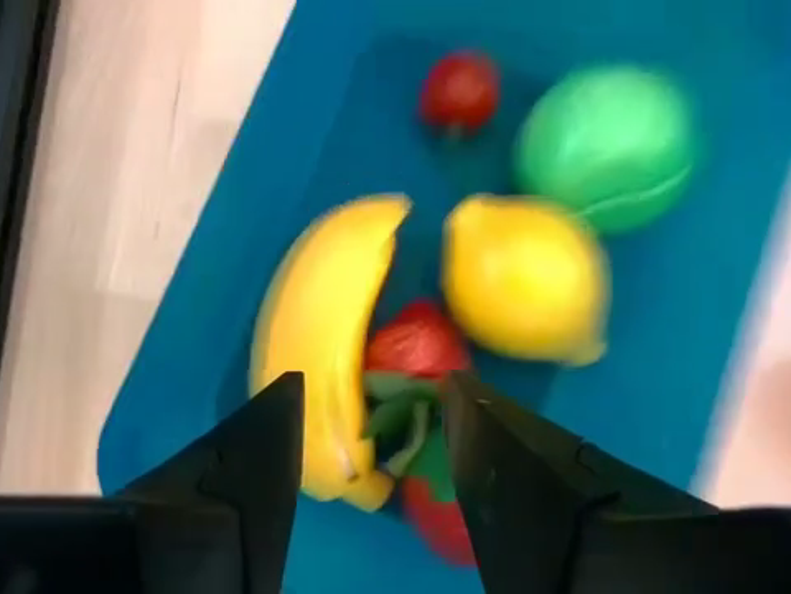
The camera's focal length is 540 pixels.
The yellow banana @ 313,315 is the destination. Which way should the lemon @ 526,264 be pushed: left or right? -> left
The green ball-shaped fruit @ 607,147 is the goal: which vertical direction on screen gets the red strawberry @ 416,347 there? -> up
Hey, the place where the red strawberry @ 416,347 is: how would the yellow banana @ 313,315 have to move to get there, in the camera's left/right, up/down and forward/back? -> 29 millimeters right, 9 millimeters down, 4 millimeters forward
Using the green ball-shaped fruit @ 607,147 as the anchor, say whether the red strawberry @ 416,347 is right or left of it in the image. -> left
